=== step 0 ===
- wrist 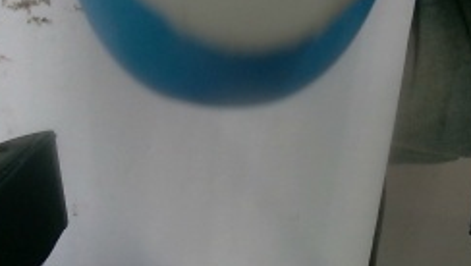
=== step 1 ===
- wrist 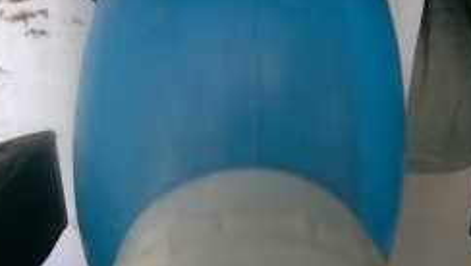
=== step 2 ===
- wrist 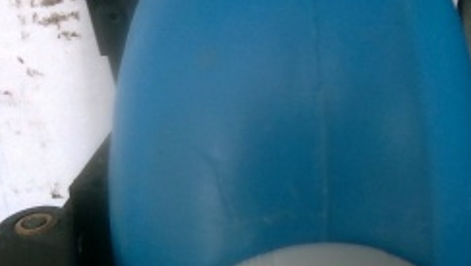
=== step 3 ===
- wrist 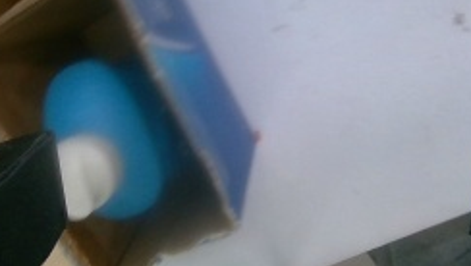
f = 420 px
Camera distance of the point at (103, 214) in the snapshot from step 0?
30.0 centimetres
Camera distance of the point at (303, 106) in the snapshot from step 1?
7.5 centimetres
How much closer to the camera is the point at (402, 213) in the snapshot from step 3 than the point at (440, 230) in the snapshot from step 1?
70.4 centimetres
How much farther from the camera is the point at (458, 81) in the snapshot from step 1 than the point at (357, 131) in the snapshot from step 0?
8.3 centimetres
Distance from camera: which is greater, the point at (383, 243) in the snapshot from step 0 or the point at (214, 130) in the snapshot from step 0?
The point at (383, 243) in the snapshot from step 0
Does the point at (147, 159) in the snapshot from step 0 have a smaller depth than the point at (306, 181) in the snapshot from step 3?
Yes
